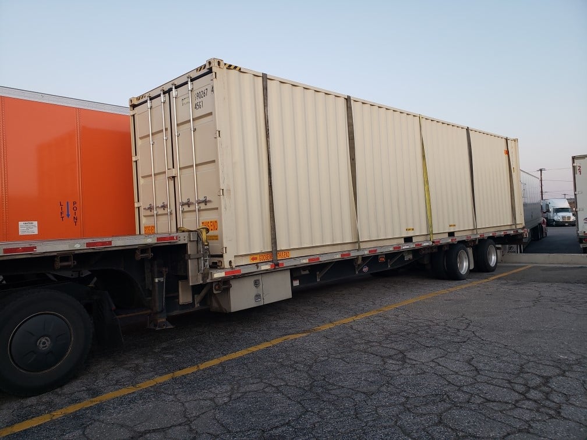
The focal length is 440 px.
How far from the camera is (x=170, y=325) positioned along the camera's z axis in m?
5.25

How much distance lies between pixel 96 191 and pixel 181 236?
242 centimetres

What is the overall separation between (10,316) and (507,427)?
160 inches

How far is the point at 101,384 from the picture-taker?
167 inches

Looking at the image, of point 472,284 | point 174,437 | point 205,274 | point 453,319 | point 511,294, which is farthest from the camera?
point 472,284

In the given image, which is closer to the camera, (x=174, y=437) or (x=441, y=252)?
(x=174, y=437)

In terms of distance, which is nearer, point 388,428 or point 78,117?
point 388,428

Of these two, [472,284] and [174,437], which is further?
[472,284]

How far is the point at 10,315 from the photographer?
12.4ft

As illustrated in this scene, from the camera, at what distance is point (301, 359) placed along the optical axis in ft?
15.6

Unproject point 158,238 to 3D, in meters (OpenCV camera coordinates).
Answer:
(-1.50, 0.21, 4.87)

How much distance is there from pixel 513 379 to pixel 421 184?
578 cm

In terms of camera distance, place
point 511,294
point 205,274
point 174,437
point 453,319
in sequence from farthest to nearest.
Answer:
1. point 511,294
2. point 453,319
3. point 205,274
4. point 174,437

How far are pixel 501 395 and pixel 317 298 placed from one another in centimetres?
505

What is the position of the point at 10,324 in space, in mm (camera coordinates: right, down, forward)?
(-2434, 898, 3771)

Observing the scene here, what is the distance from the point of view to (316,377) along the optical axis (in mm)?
4207

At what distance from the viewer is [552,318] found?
6.21 m

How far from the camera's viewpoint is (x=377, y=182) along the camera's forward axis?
8141 mm

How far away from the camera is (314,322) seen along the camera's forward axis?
655cm

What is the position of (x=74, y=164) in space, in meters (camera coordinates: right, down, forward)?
(-3.23, -0.82, 6.46)

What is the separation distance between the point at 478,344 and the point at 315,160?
351cm

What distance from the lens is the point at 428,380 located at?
400cm

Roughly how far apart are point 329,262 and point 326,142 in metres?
1.96
